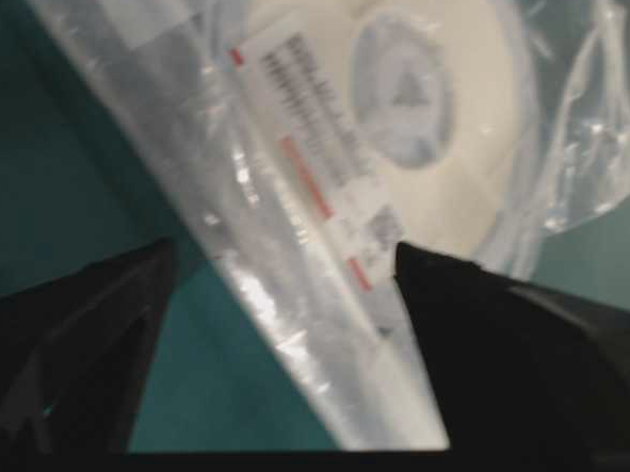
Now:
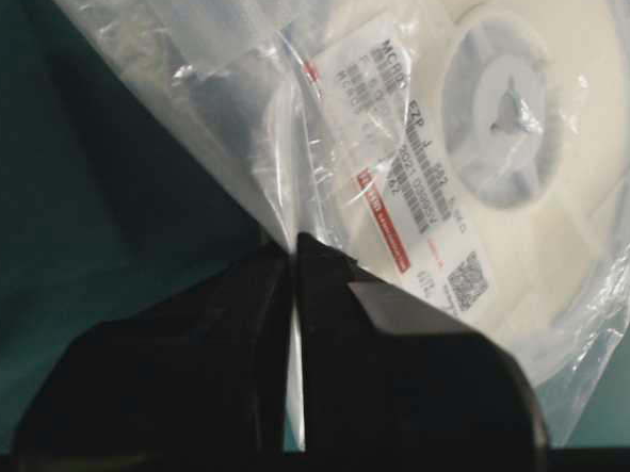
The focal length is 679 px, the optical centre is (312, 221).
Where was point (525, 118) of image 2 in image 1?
[423, 95]
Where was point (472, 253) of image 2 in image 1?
[386, 205]
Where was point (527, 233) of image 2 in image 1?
[433, 188]
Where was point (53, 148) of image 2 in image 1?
[36, 110]
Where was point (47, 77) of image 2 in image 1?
[29, 55]
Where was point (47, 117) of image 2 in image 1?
[30, 86]
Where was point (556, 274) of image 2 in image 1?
[463, 223]
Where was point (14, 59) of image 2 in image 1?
[3, 41]
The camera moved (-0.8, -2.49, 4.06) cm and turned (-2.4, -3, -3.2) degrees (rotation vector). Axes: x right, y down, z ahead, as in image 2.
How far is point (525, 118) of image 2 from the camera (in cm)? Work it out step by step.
In image 1: (423, 95)
Lens distortion: small
Corrected for the turn = (423, 95) rotated by (2.4, 3, 3.2) degrees = (469, 71)
Shift in x = 469 - 525 = -56 px
Pixels from centre = 469 - 312 = 157 px
Depth = (focal length · move right - pixels from centre · move ahead) / shift = (679 · (-0.8) - 157 · 4.06) / (-56) = (-543.2 - 637.42) / (-56) = -1180.62 / (-56) = 21.1 cm
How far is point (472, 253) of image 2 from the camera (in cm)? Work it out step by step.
In image 1: (386, 205)
Lens distortion: small
Corrected for the turn = (386, 205) rotated by (2.4, 3, 3.2) degrees = (424, 181)
Shift in y = 181 - 253 = -72 px
Pixels from centre = 181 - 221 = -40 px
Depth = (focal length · move down - pixels from centre · move ahead) / shift = (679 · (-2.49) - (-40) · 4.06) / (-72) = (-1690.71 - (-162.4)) / (-72) = -1528.31 / (-72) = 21.2 cm
